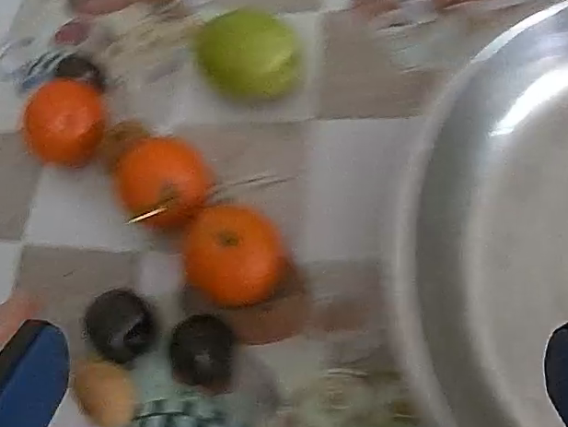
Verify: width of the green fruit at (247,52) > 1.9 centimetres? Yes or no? Yes
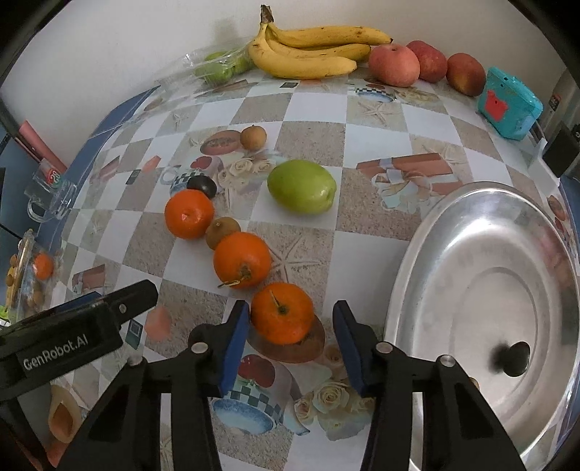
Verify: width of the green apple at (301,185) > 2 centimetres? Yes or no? Yes
